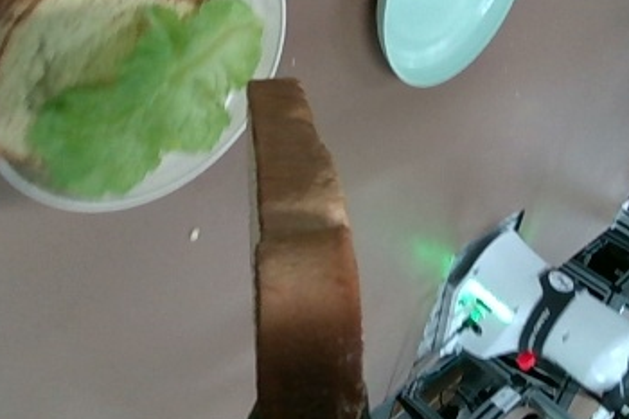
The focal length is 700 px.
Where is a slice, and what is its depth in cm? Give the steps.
Pixel: (304, 276)
Edges: (255, 284), (358, 279)
Size in the image = √((358 − 255)² + (284 − 279)²) = 103 px
Physical size ≈ 1.7 cm
Depth = focal length × physical size ÷ size in the image = 700 × 1.7 ÷ 103 = 11.6 cm
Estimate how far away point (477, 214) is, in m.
0.980
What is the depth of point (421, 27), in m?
0.632
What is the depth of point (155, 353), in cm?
58.7
